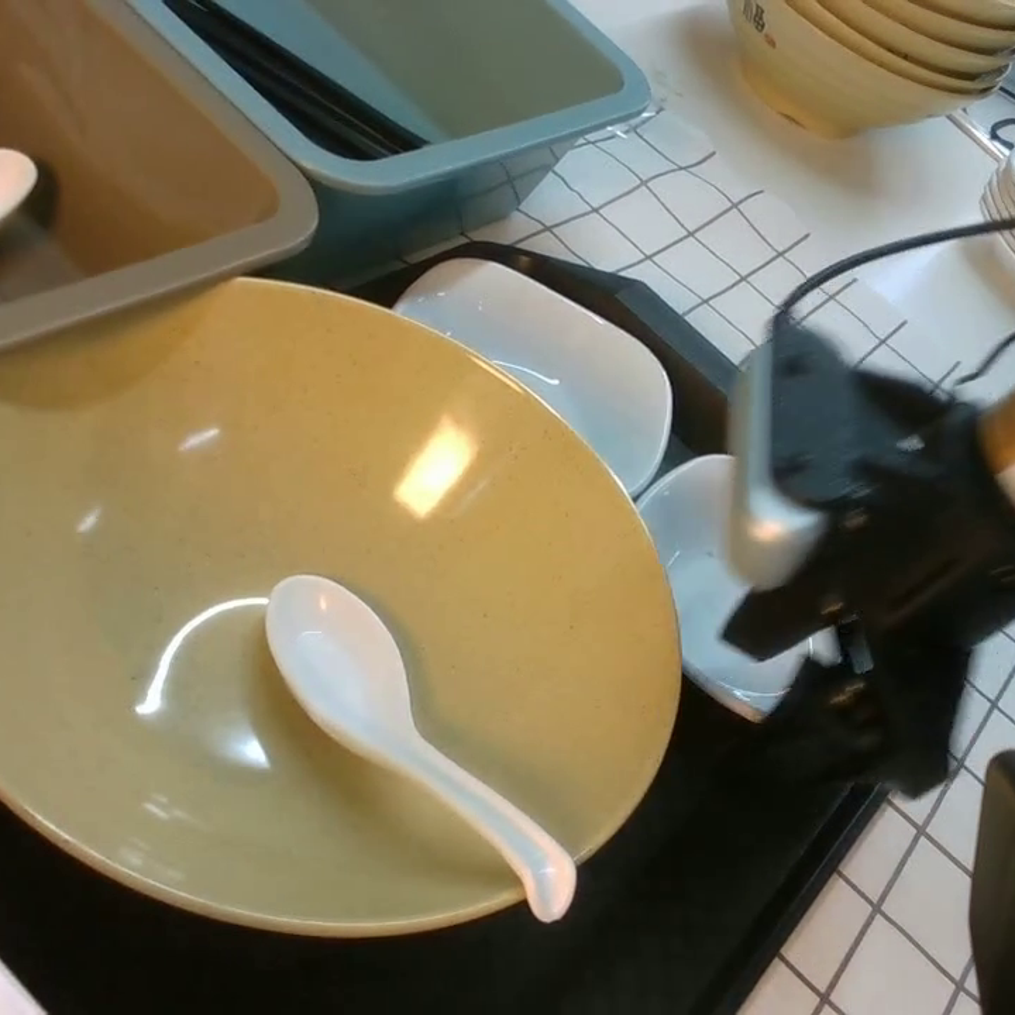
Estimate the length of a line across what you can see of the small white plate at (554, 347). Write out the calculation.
Physical size ≈ 12.6 cm
Edge pixels: (439, 265), (666, 443)
Apparent size = √((666 − 439)² + (443 − 265)²) = 288 px
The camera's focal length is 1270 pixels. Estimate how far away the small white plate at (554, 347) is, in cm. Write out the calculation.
Distance from the camera = focal length × physical size / apparent size = 1270 × 12.6 / 288 = 55.6 cm
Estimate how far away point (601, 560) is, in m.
0.415
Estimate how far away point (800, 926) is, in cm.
45.5
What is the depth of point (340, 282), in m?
0.554
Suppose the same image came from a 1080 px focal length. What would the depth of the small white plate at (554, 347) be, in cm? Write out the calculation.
Distance from the camera = focal length × physical size / apparent size = 1080 × 12.6 / 288 = 47.2 cm
